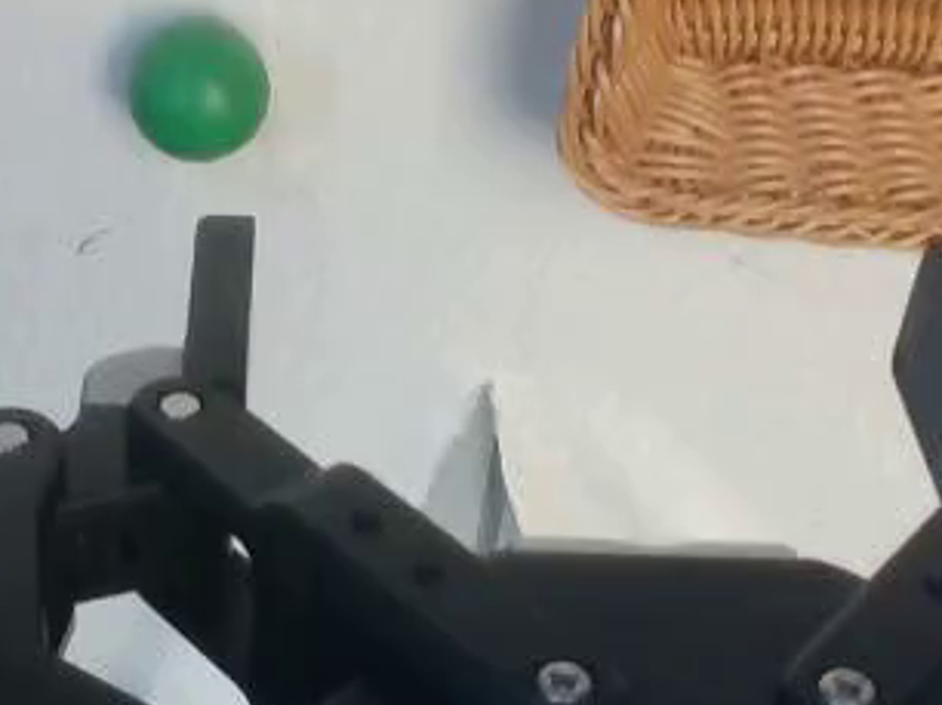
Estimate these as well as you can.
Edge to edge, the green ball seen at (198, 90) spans 4.4 centimetres.
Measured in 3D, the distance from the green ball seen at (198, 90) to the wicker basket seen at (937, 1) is 22.4 centimetres.
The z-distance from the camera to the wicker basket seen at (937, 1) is 56.7 centimetres.
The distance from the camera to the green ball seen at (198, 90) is 57.0 centimetres.
